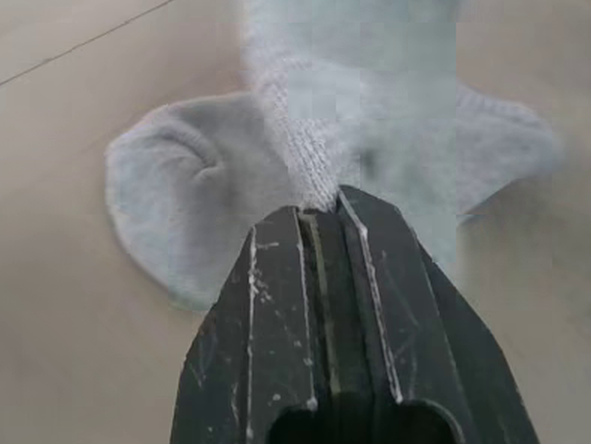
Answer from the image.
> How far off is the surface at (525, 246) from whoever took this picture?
Roughly 239 mm from the viewpoint.
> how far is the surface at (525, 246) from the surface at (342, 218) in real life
They're about 178 mm apart.
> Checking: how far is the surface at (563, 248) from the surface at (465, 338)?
Around 200 mm, point to point.
